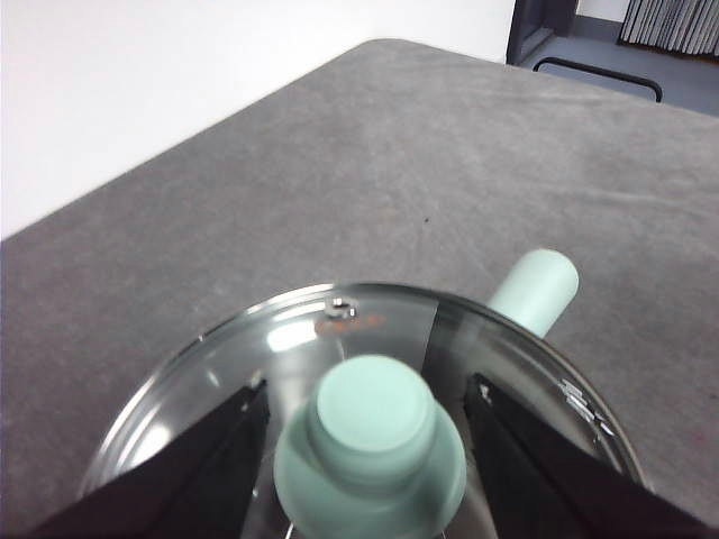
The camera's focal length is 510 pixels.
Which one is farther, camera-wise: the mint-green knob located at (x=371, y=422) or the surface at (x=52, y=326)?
surface at (x=52, y=326)

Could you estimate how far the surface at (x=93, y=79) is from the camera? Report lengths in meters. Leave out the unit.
0.45

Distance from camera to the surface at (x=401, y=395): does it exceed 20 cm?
No

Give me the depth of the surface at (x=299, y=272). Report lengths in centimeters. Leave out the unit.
41

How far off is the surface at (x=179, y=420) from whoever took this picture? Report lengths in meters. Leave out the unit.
0.17

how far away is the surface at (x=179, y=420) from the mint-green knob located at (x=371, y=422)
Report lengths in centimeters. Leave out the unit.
9

